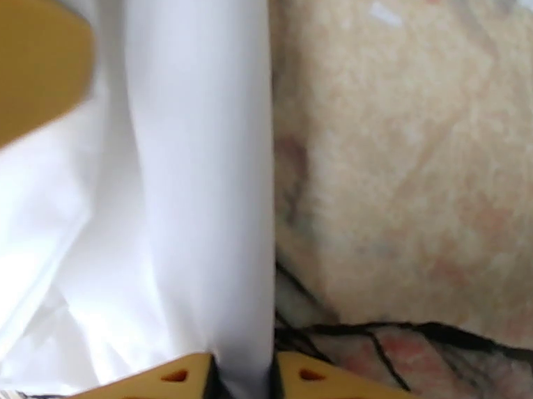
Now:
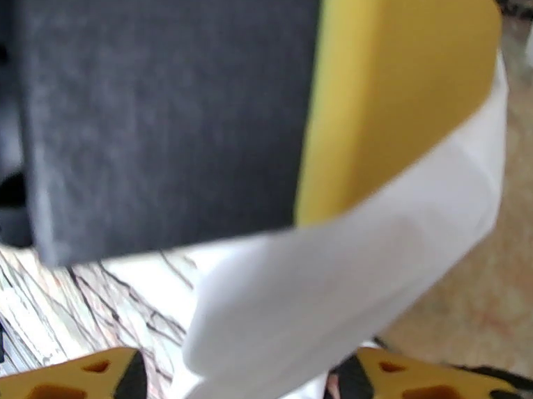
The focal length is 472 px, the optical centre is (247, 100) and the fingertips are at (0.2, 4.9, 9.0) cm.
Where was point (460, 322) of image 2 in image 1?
[409, 268]
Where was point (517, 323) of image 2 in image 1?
[473, 271]
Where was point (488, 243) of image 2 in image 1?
[448, 176]
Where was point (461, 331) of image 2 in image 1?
[409, 280]
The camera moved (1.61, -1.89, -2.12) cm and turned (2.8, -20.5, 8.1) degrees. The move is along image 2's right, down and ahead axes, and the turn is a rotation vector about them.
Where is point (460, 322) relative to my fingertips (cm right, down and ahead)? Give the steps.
Match in image 1: (409, 268)
Lens distortion: too large to triangulate
Depth by eye: about 8.6 cm
Right of the camera: about 4.7 cm
Down from the camera: about 4.9 cm
From the fingertips = (right, down, depth) - fingertips = (4.7, 4.9, 8.6) - (0.2, 4.9, 9.0) = (4.5, 0.0, -0.4) cm
Between the fingers? maybe
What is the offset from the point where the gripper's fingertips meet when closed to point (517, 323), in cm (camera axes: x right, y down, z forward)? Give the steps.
Match in image 1: (473, 271)
Lens distortion: too large to triangulate
Depth by eye: about 7.8 cm
Right of the camera: about 5.8 cm
Down from the camera: about 4.7 cm
From the fingertips = (right, down, depth) - fingertips = (5.8, 4.7, 7.8) - (0.2, 4.9, 9.0) = (5.6, -0.2, -1.2) cm
Between the fingers? no
